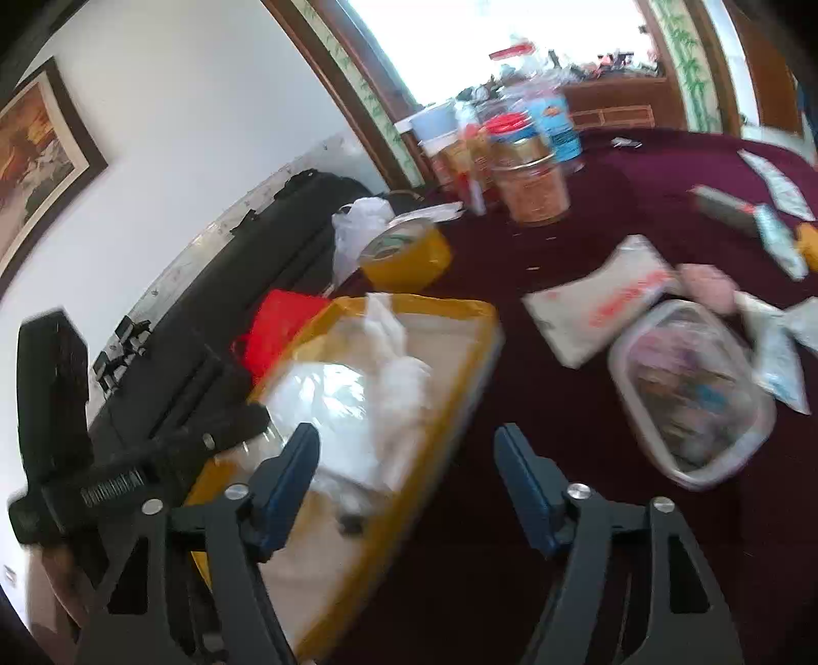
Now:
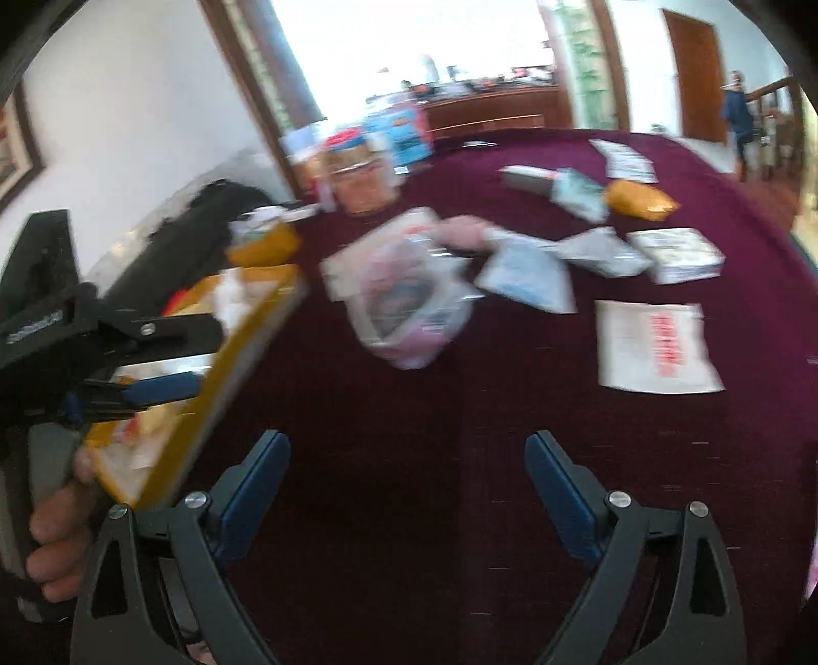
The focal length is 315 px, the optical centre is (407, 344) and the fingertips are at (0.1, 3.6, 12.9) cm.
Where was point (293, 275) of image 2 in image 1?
[491, 321]
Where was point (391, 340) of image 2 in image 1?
[706, 476]
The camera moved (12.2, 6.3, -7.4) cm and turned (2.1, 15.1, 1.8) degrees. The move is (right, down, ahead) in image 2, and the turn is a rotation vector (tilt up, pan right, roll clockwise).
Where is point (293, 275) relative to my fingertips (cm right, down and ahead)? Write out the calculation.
In image 1: (491, 321)
Lens distortion: too large to triangulate
Estimated depth ~ 31.4 cm
Right of the camera ~ -12.1 cm
Down from the camera ~ -7.2 cm
Offset = (right, down, depth) - fingertips = (-12.1, -7.2, 31.4) - (0.1, 3.6, 12.9) = (-12.2, -10.8, 18.5) cm
Between the fingers? no
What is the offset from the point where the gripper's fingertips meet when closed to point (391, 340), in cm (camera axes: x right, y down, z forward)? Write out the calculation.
In image 1: (706, 476)
Lens distortion: too large to triangulate
Estimated depth ~ 19.3 cm
Right of the camera = (x - centre x) * depth / focal length = (391 - 407) * 19.3 / 315 = -1.0 cm
Down from the camera = (y - centre y) * depth / focal length = (340 - 344) * 19.3 / 315 = -0.2 cm
Offset = (right, down, depth) - fingertips = (-1.0, -0.2, 19.3) - (0.1, 3.6, 12.9) = (-1.1, -3.8, 6.4) cm
Between the fingers? no
